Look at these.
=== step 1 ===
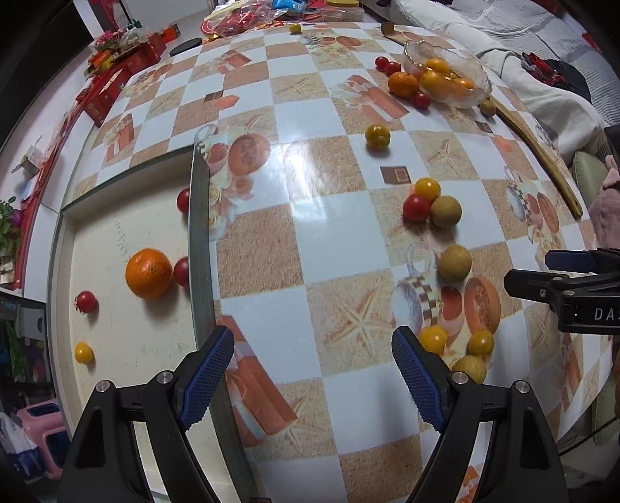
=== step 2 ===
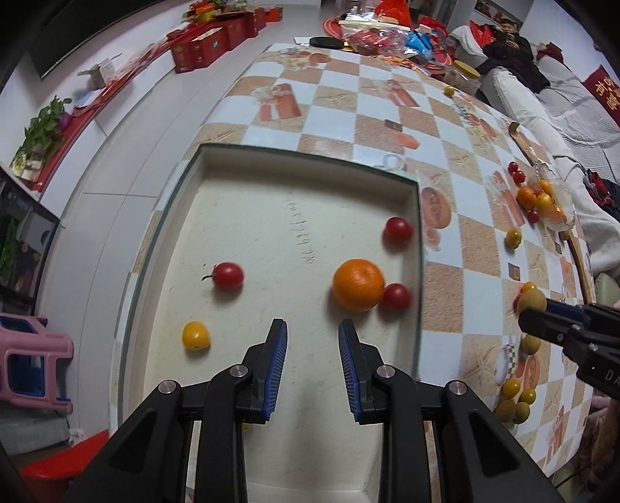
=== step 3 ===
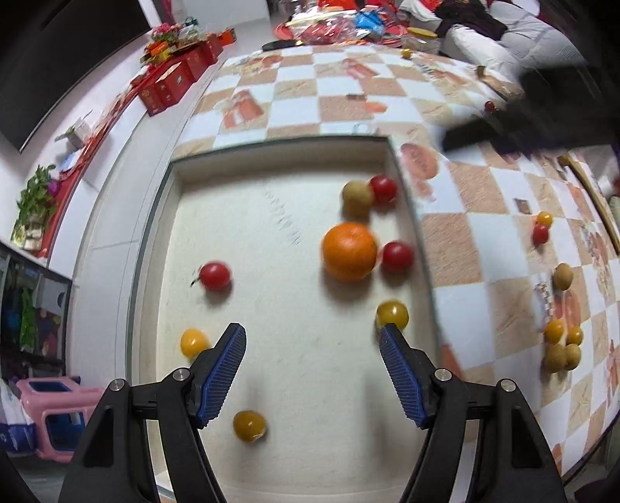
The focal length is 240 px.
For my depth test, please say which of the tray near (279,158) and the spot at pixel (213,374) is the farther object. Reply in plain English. I'd go with the tray near (279,158).
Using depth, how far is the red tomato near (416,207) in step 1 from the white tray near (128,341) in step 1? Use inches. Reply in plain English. approx 10.2 in
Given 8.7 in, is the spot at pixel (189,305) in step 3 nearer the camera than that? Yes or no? yes
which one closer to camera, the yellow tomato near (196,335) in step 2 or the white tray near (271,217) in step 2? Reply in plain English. The yellow tomato is nearer.
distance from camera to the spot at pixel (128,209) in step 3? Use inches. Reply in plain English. 38.6 in from the camera.
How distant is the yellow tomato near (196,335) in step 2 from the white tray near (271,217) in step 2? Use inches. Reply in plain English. Just about 4.6 in.
